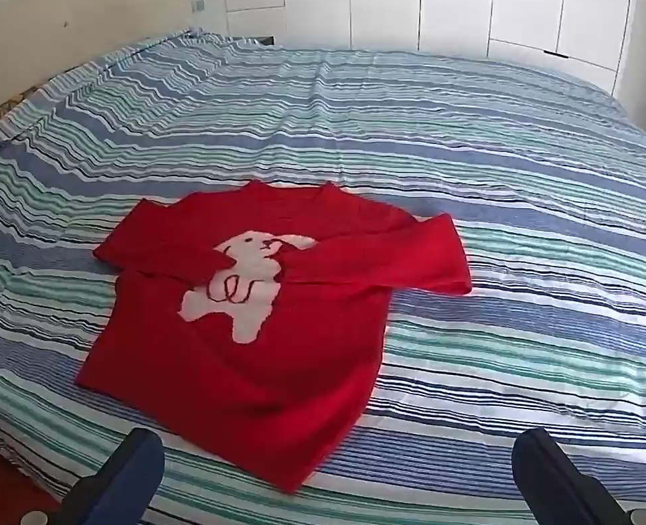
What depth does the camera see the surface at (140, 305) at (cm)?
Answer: 45.9 centimetres
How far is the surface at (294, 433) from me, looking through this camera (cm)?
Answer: 31.2 centimetres
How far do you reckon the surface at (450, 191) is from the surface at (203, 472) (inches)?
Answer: 20.7 inches
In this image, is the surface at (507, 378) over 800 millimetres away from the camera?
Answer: No
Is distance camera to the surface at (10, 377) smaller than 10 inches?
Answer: No
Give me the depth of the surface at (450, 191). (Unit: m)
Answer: 0.623 metres
